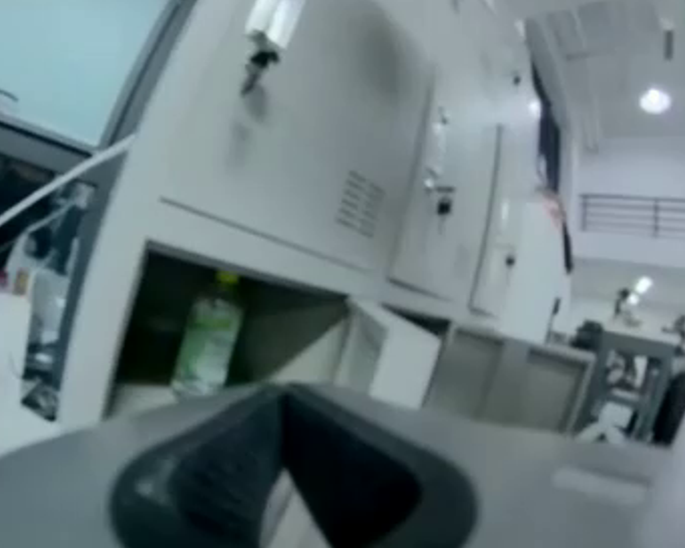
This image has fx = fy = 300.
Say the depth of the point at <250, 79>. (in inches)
7.3 inches
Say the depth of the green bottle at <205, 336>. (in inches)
14.0 inches
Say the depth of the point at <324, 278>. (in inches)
12.5 inches
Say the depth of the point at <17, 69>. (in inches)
16.5 inches
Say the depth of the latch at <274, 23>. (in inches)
8.7 inches
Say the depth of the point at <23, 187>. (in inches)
20.7 inches
